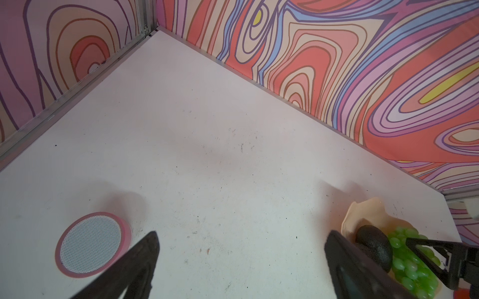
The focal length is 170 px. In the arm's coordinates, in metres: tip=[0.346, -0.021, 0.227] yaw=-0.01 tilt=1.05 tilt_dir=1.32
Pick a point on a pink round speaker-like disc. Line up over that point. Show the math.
Pink round speaker-like disc: at (93, 242)
Going straight down, the gripper lands at: (187, 250)
Error right in the picture ≈ -0.110 m
Error up in the picture ≈ 0.007 m
Picture right, in the arm's axes = (cos(yaw), sin(yaw)) = (cos(-0.01), sin(-0.01)) = (1.000, -0.010)
Picture up, in the arm's axes = (-sin(yaw), cos(yaw)) = (0.010, 1.000)
Move = error right × picture right + error up × picture up = -0.110 × (1.000, -0.010) + 0.007 × (0.010, 1.000) = (-0.110, 0.008) m
Goal = tip + move = (0.346, -0.021) + (-0.110, 0.008) = (0.236, -0.013) m
Length of the move = √((-0.110)² + 0.008²) = 0.110 m
Lined up before moving (within 0.02 m)? 0.110 ≥ 0.02, so no
